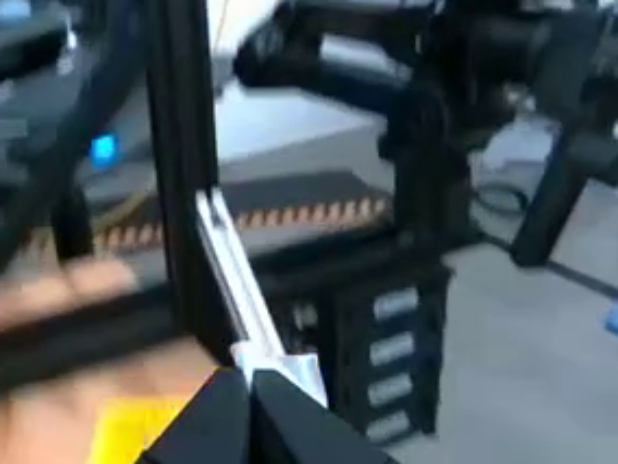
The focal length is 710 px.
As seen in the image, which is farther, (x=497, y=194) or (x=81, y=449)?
(x=497, y=194)

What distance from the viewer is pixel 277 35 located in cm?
71.6

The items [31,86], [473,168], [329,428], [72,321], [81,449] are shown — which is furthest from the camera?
[31,86]

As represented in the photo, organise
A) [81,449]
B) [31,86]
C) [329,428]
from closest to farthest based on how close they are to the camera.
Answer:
[329,428] < [81,449] < [31,86]

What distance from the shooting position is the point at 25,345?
485 millimetres

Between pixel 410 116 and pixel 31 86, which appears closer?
pixel 410 116

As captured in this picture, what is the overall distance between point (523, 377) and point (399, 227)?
127.5cm

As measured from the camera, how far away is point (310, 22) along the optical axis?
27.66 inches

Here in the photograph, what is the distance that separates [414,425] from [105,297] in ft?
1.05

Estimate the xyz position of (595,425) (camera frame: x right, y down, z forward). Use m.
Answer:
(0.615, 0.428, 1.644)

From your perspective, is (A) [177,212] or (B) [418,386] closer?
(A) [177,212]

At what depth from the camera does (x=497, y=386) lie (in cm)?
176.1

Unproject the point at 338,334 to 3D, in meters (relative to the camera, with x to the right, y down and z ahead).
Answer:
(0.022, 0.085, 0.588)

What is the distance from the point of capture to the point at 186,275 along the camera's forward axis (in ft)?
1.67

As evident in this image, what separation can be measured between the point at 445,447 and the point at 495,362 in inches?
14.62

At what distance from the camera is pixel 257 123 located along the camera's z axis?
10.815 ft

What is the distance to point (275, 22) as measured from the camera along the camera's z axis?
717 mm

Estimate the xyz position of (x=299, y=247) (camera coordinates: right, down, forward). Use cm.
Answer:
(-1.1, 1.4, 62.7)

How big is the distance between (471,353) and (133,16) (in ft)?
5.29

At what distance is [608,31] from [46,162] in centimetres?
33.8

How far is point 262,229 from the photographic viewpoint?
8.404ft

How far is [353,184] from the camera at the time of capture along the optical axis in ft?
9.70

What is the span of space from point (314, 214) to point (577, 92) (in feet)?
7.25
